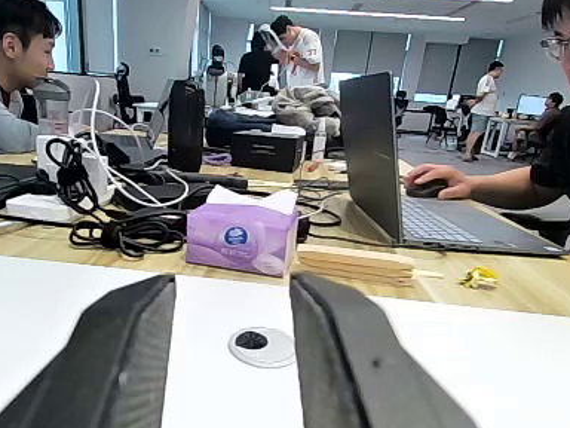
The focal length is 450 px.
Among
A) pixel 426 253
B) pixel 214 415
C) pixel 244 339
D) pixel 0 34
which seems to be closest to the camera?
pixel 214 415

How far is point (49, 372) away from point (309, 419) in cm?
4.7

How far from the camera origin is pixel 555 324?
45.3cm

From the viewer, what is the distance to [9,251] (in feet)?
1.627

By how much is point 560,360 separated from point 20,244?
1.886ft

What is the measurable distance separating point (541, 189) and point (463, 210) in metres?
0.176

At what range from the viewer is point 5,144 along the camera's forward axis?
1.132m

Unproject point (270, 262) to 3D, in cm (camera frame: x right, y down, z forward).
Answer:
(-1.6, 5.5, 50.8)

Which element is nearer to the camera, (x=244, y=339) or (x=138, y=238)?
(x=244, y=339)

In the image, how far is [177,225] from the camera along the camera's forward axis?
23.69 inches

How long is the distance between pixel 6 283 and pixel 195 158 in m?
0.736

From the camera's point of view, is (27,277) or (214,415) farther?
(27,277)

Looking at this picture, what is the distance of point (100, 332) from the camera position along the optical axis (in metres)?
0.068

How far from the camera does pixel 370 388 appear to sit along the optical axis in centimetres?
6.2

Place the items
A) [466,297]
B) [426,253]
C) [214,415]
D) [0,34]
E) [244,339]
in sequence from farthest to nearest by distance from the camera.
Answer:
[0,34] → [426,253] → [466,297] → [244,339] → [214,415]

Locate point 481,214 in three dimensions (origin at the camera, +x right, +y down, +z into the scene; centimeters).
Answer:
(37.9, 0.5, 93.5)

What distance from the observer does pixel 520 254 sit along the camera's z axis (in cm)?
71.8

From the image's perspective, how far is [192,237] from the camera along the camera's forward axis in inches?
20.41

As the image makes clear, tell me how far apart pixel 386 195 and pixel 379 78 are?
0.572 ft

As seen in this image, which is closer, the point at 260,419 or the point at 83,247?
the point at 260,419

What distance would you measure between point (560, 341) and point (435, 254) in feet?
0.821

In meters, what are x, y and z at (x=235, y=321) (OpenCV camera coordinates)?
(-0.043, 0.094, 0.384)

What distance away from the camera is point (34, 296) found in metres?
0.383
